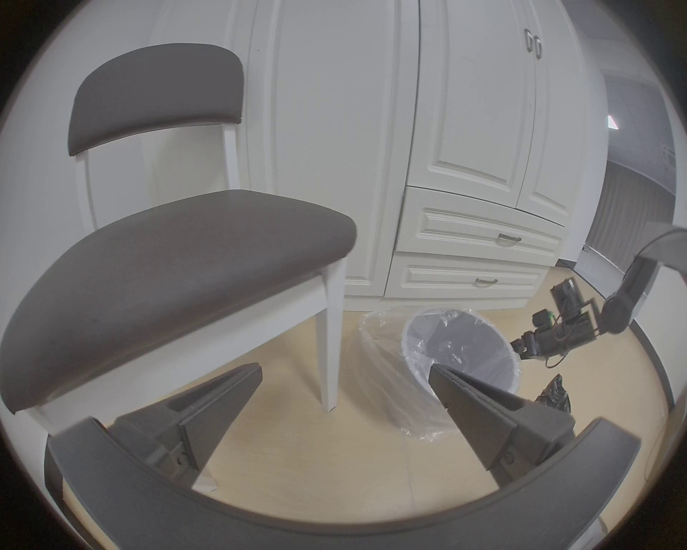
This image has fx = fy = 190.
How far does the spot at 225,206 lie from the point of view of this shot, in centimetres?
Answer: 20
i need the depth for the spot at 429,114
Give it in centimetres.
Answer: 33
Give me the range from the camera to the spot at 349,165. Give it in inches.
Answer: 16
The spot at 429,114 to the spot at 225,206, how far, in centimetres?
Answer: 48
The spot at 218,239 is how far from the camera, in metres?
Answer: 0.11
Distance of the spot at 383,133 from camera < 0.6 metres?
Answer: Yes
